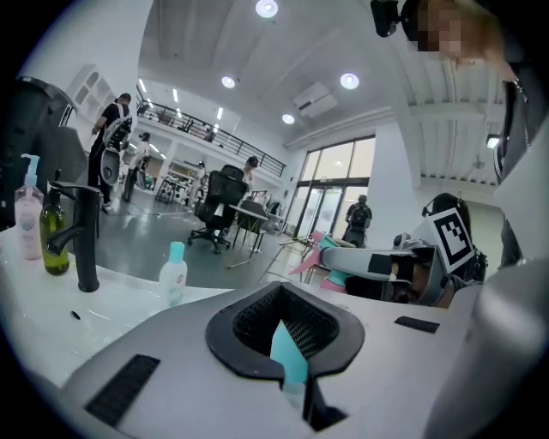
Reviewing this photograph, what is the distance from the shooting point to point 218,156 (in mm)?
5053

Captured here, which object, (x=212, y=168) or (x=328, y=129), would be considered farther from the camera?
(x=212, y=168)

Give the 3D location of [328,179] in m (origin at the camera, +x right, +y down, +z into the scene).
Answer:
(1.853, -1.458, 4.599)

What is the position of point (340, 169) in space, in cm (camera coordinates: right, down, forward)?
(223.7, -179.3, 432.1)

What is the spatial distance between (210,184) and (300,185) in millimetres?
4863

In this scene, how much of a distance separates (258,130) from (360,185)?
539.3cm

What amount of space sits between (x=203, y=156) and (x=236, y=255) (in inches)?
211.66

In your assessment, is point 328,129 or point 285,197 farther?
point 285,197

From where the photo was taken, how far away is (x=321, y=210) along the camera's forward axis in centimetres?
457.4

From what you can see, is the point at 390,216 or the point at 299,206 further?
the point at 299,206

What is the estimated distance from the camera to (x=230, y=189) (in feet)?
5.079

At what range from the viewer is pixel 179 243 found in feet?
0.604

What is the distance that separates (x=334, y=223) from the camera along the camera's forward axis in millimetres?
3991

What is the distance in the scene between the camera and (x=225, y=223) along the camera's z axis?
162.3 cm

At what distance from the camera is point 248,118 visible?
207.53 inches

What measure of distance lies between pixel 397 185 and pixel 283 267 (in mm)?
3219

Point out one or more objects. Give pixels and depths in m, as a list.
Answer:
- bottle (173,278): 0.168 m

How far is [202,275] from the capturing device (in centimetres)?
101.8
